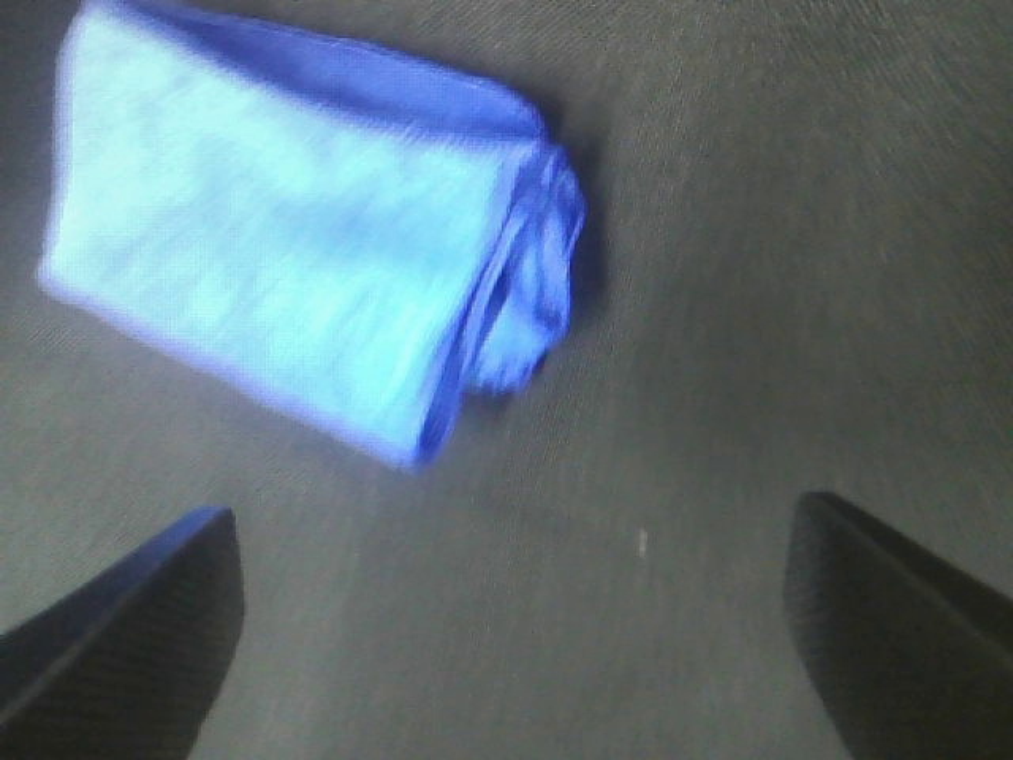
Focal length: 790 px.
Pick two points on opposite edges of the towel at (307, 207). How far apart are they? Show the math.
True span: about 13.2 cm
Edges: (252, 395), (357, 43)
Span in the image = sqrt((357 - 252)^2 + (395 - 43)^2) = 367 px
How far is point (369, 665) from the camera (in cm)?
29.8
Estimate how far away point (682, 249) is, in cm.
24.6
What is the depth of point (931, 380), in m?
0.23
